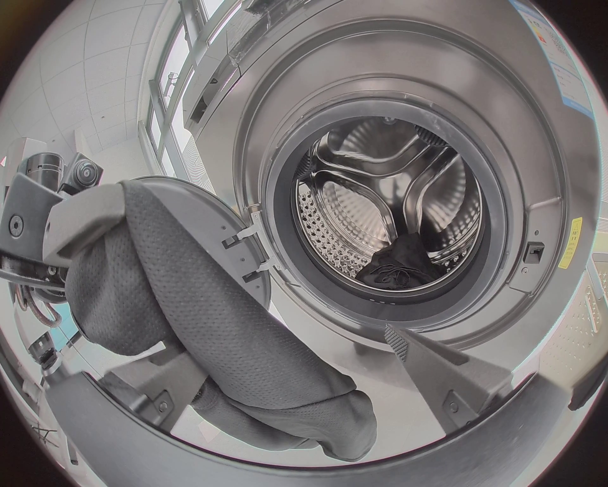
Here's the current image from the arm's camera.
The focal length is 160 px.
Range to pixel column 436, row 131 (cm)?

Roughly 9.1 centimetres

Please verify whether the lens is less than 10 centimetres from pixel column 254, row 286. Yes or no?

No

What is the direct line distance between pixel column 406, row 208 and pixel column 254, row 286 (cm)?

Roughly 40.6 centimetres

